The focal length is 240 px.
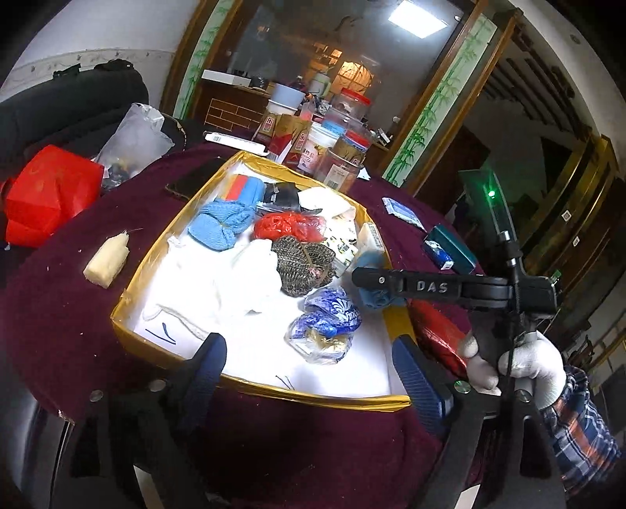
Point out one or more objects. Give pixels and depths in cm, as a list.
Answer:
- blue-and-white Vinda pack (330, 319): 19.3 cm
- red packet (438, 336): 25.6 cm
- blue cloth (377, 299): 21.7 cm

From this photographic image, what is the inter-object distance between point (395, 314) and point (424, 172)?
4.520 ft

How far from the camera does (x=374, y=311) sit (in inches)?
10.36

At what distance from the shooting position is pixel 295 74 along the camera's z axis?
1104 mm

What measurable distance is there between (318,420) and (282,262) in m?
0.131

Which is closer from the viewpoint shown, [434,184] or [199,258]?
[199,258]

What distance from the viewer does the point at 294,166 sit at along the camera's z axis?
1.603ft

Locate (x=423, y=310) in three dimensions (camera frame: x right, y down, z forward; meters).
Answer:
(0.150, 0.053, 0.288)

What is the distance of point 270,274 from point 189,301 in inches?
2.64

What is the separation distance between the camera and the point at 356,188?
0.589 metres

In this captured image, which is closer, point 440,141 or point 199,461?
point 199,461

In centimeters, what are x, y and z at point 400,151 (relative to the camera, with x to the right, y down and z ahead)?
(58.2, -76.3, 133.5)

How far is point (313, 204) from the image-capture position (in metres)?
0.307

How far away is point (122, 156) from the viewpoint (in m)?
0.598

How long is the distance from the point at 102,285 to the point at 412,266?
44.7cm

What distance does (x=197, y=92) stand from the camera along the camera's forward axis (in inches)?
40.34

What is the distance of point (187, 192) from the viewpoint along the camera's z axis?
26.5 centimetres

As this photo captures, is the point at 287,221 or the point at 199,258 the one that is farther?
the point at 287,221
